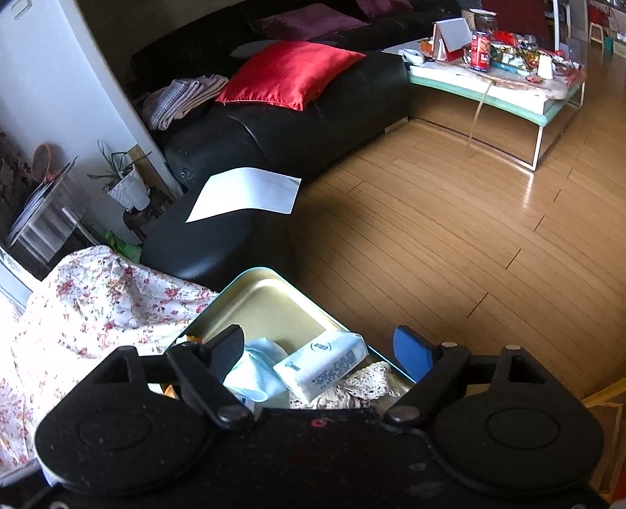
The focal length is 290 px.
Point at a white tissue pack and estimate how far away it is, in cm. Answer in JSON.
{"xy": [313, 368], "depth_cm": 21.5}
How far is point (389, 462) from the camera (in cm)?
4.6
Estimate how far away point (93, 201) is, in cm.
80.0
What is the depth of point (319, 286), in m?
0.76
